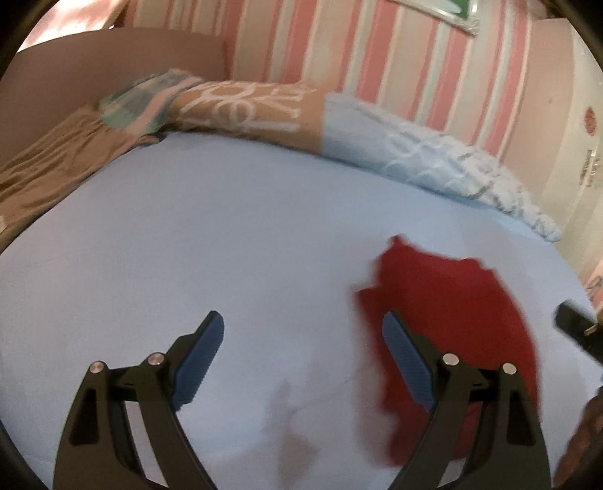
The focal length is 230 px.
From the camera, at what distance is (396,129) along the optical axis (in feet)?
1.982

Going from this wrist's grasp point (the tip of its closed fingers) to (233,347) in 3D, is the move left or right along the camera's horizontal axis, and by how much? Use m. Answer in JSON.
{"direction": "left", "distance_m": 0.063}

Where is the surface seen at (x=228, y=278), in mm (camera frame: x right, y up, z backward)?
(-84, -35, -256)

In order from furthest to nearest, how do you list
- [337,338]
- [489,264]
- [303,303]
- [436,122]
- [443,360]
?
[436,122]
[489,264]
[303,303]
[337,338]
[443,360]

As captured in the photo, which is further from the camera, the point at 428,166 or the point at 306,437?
the point at 428,166

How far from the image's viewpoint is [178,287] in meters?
0.230

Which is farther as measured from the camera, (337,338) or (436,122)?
(436,122)

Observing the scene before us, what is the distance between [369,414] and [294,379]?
0.078 m

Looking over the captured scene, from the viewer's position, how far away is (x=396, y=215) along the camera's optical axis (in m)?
0.457

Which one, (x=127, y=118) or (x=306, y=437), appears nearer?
(x=306, y=437)

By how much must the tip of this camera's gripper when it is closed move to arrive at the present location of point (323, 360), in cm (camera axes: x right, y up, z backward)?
(2.1, -7.2, -7.1)

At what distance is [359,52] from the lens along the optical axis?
107.2cm

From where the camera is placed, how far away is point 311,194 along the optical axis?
0.455 m

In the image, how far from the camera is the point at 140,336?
17.3 cm

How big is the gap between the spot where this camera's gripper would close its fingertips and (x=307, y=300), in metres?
0.126

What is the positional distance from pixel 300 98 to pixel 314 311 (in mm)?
650

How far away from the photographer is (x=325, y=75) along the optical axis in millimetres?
1229

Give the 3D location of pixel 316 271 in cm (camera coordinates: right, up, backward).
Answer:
(1.8, -3.0, -29.3)

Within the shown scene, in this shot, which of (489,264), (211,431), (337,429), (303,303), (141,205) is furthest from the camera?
(489,264)

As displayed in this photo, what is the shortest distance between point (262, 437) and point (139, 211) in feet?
1.218

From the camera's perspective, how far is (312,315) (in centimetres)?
24.0

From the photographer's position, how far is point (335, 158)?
642mm

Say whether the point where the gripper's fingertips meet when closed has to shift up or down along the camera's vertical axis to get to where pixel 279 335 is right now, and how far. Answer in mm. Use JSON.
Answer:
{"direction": "down", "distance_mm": 50}

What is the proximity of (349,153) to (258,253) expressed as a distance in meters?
0.462

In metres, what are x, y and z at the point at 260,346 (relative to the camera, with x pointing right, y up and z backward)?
(-0.039, -0.092, -0.200)

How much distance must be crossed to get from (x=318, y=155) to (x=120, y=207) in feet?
1.772

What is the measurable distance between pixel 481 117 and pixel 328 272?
1.774 meters
